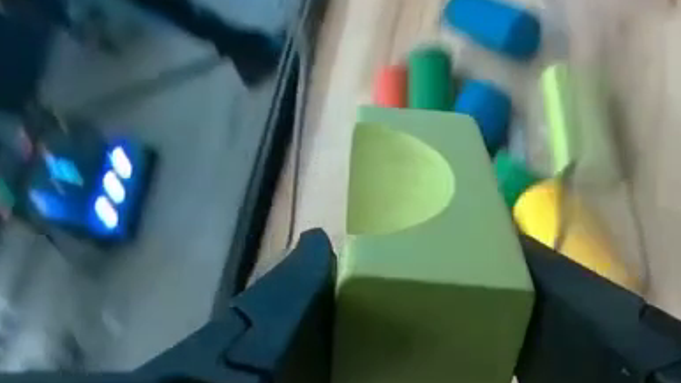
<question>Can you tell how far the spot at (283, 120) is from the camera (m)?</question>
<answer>Roughly 0.51 m.</answer>
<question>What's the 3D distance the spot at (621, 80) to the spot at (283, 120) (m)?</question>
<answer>Roughly 0.29 m.</answer>
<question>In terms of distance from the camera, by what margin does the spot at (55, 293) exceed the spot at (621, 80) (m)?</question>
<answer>Roughly 2.73 m.</answer>
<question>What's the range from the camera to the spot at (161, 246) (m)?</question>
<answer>Roughly 2.52 m.</answer>
